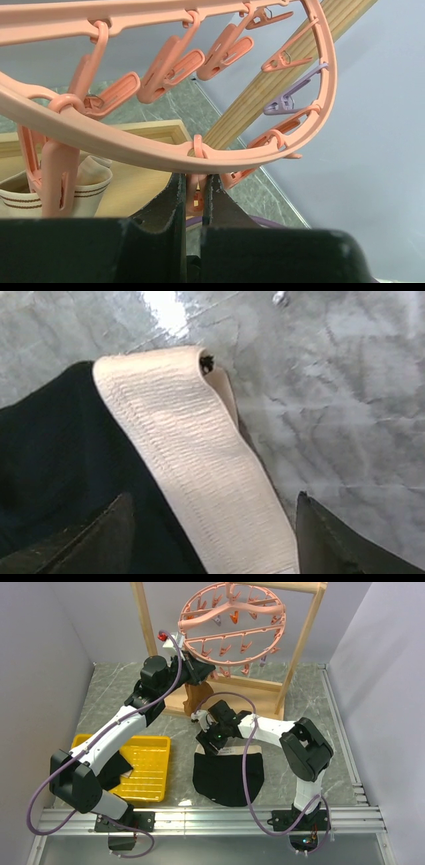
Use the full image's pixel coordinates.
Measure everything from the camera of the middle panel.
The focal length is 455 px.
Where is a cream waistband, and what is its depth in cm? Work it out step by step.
Position in the image: (189, 464)
Edge pixels: (197, 555), (281, 505)
Apparent size = √((281 − 197)² + (555 − 505)²) = 98 px
Real size ≈ 3.4 cm
Depth = focal length × real size ÷ apparent size = 455 × 3.4 ÷ 98 = 15.8 cm
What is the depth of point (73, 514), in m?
0.168
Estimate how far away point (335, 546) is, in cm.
9.8
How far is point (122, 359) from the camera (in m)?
0.137
